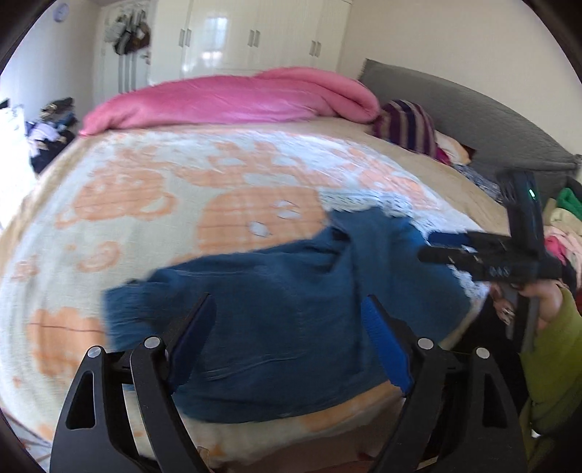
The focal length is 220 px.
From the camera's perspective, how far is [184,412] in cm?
12.2

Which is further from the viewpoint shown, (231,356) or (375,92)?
(375,92)

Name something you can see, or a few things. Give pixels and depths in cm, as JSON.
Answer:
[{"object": "pink duvet", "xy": [233, 98], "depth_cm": 73.7}, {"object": "striped pillow", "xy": [407, 124], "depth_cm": 97.6}]

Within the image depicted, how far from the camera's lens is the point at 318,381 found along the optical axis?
0.558 feet

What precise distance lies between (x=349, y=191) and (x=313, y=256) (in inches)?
9.52

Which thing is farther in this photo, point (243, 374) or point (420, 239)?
point (420, 239)

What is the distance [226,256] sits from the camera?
24.5 cm

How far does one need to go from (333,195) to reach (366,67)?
2226 millimetres

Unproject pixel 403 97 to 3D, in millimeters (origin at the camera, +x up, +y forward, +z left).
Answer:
(1182, 1395, -950)

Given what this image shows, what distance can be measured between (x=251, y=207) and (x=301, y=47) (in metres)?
2.838

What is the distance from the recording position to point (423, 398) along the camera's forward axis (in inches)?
1.67

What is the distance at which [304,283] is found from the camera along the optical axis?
246 mm

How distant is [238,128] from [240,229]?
1.807ft

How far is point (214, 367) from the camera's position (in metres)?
0.146

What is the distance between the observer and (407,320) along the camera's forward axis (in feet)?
0.754

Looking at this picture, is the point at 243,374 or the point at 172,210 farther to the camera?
the point at 172,210

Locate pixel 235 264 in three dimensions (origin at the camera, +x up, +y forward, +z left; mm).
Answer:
(-27, 241, 60)

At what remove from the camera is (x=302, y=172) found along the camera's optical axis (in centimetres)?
48.8
